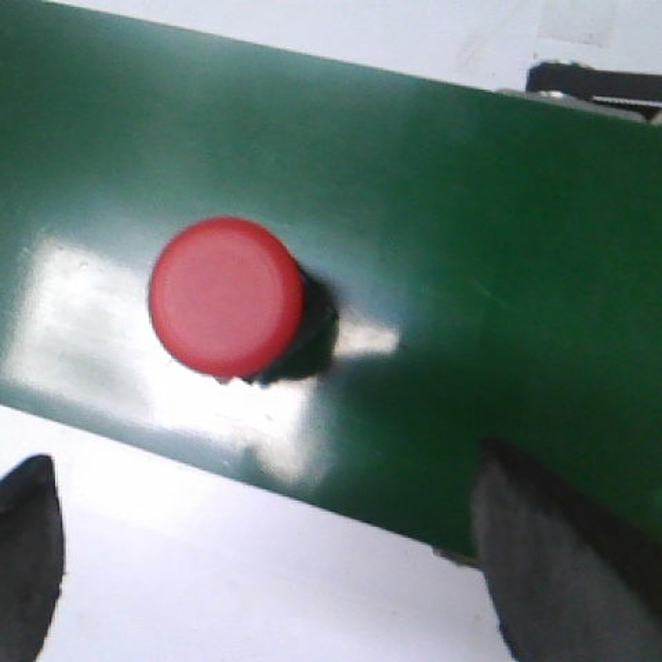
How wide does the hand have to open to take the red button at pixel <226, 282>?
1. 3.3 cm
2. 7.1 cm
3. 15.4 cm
1
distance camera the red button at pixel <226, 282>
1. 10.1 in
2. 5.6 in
2
